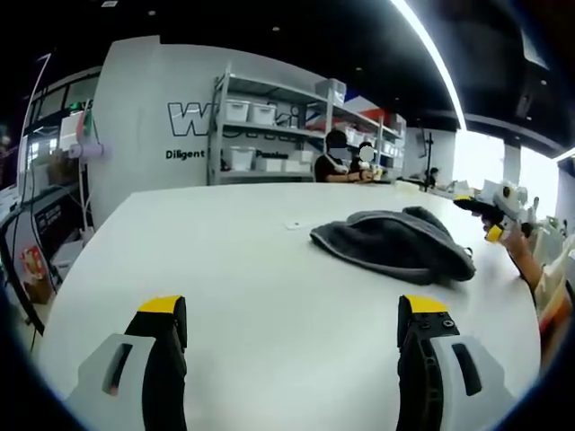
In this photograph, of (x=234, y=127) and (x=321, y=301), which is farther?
(x=234, y=127)

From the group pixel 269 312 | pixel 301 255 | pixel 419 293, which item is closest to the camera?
pixel 269 312

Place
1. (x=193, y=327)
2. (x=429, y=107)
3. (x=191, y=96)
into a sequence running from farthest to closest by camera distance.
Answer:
(x=429, y=107) → (x=191, y=96) → (x=193, y=327)

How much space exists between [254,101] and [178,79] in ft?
3.89

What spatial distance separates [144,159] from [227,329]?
251.1 centimetres

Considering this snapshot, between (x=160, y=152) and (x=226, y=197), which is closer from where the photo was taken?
(x=226, y=197)

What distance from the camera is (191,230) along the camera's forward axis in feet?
1.15

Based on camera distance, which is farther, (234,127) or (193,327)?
(234,127)

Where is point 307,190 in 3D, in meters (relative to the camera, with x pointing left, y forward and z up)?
(-0.078, 0.878, 0.115)

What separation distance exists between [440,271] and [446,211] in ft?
2.76

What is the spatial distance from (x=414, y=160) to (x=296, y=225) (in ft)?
19.91

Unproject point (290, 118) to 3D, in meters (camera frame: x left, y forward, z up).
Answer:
(0.006, 2.835, 1.578)

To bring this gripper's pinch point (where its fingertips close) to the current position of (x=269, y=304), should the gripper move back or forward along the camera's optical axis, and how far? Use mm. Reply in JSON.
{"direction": "forward", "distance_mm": 64}

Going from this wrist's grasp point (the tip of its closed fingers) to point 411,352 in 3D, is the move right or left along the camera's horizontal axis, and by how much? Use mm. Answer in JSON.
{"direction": "right", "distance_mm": 57}

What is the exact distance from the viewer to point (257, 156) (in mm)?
2713

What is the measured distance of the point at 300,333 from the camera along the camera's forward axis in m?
0.15

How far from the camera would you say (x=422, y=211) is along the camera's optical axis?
0.33 metres

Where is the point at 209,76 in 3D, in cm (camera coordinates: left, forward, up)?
(110.3, 190.6, 188.7)

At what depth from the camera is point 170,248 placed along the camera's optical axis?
0.27 metres

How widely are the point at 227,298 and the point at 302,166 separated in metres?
2.45

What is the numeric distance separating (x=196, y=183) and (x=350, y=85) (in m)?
3.54

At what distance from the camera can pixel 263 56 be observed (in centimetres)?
221.1

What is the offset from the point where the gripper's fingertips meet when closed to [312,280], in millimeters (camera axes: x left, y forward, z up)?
(-30, 114, -34)

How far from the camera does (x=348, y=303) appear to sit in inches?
7.69

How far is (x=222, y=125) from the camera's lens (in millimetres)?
1698

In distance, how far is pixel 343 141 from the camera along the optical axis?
5.528ft

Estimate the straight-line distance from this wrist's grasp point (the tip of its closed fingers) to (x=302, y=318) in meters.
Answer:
0.07
